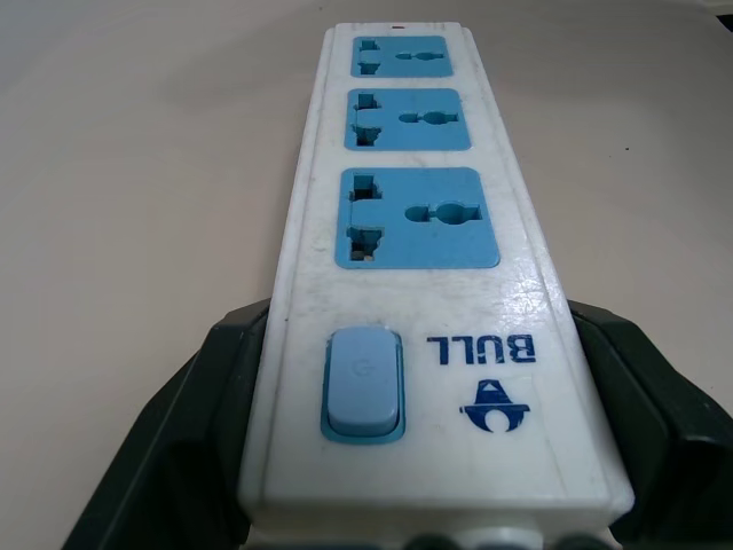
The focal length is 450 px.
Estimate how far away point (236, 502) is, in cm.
6.4
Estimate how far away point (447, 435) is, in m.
0.067
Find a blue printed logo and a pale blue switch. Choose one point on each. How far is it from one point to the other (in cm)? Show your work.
Blue printed logo: pixel (495, 403), depth ≈ 7.0 cm
Pale blue switch: pixel (363, 385), depth ≈ 6.9 cm
Gap across the image ≈ 2.1 cm
Depth gap = 7.0 - 6.9 = 0.1 cm
Distance = sqrt(gap across the image^2 + depth gap^2) = sqrt(2.1^2 + 0.1^2) = 2.1 cm
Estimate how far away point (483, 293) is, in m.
0.083
